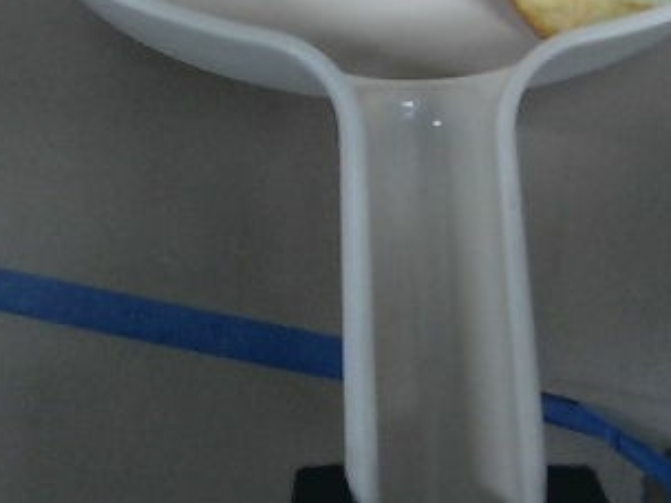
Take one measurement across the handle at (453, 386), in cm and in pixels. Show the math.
Actual size: about 3.0 cm
Opposite edges: (345, 393), (537, 382)
Size in pixels = sqrt((537 - 345)^2 + (393 - 382)^2) = 192 px
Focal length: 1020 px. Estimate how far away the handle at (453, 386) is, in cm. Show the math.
Depth = focal length * actual size / size in pixels = 1020 * 3.0 / 192 = 15.9 cm
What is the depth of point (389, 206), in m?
0.172
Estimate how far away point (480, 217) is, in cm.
16.8
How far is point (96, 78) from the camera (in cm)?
25.9
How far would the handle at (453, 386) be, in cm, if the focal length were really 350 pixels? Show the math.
Depth = focal length * actual size / size in pixels = 350 * 3.0 / 192 = 5.5 cm
